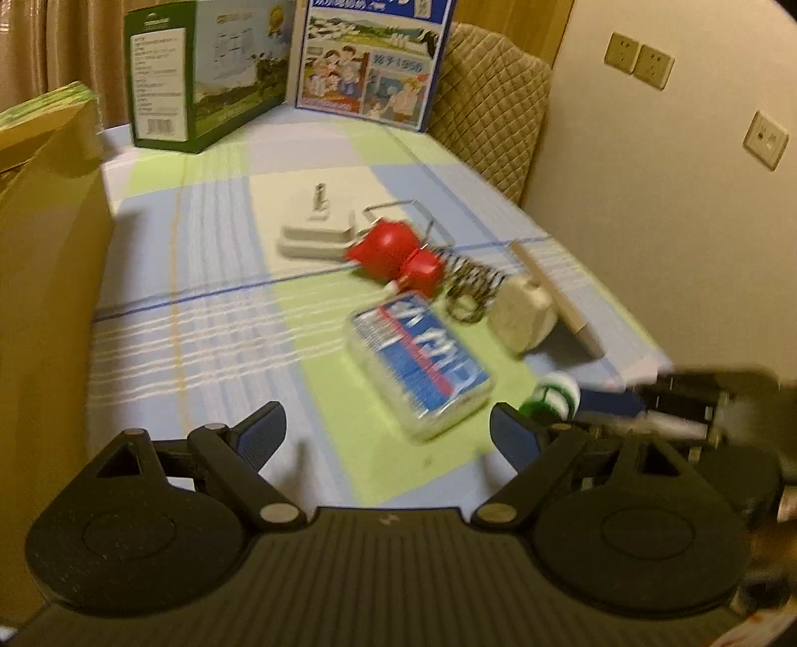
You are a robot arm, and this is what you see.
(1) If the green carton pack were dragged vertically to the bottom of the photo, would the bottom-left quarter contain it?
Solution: Yes.
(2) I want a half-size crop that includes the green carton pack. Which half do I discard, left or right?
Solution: Right.
